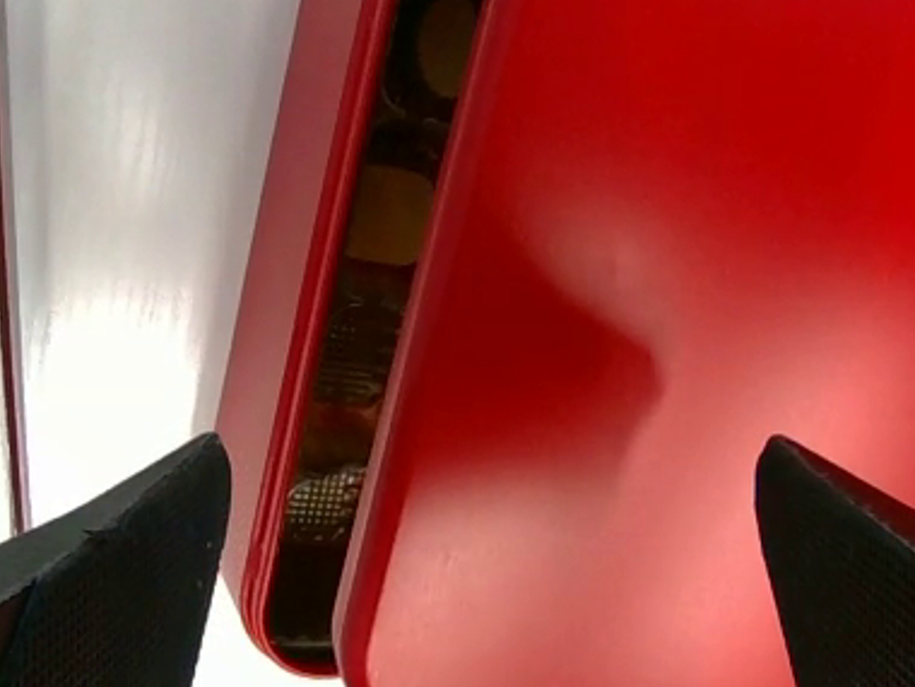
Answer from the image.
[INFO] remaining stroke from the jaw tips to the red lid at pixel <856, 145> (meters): 0.06
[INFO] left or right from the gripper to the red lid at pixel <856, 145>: right
